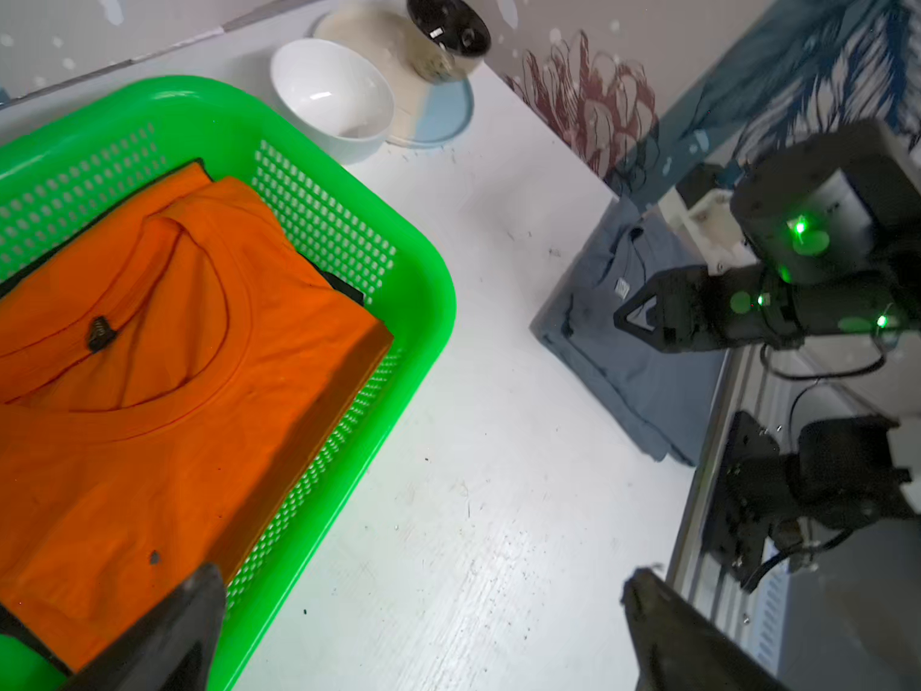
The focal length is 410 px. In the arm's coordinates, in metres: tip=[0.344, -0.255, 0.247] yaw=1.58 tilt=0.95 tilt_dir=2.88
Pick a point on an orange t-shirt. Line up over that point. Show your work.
Orange t-shirt: at (75, 471)
Where the gripper would land: (318, 564)
Offset right in the picture ≈ -0.147 m
Offset up in the picture ≈ 0.047 m
Picture right, in the arm's axes = (cos(yaw), sin(yaw)) = (cos(1.58), sin(1.58)) = (-0.009, 1.000)
Picture up, in the arm's axes = (-sin(yaw), cos(yaw)) = (-1.000, -0.009)
Move = offset right * picture right + offset up * picture up = -0.147 * (-0.009, 1.000) + 0.047 * (-1.000, -0.009) = (-0.046, -0.147) m
New position = tip + move = (0.344, -0.255) + (-0.046, -0.147) = (0.298, -0.402) m
Distance to move = sqrt((-0.046)^2 + (-0.147)^2) = 0.154 m
Lined up already (within 0.02 m)? 0.154 >= 0.02, so no
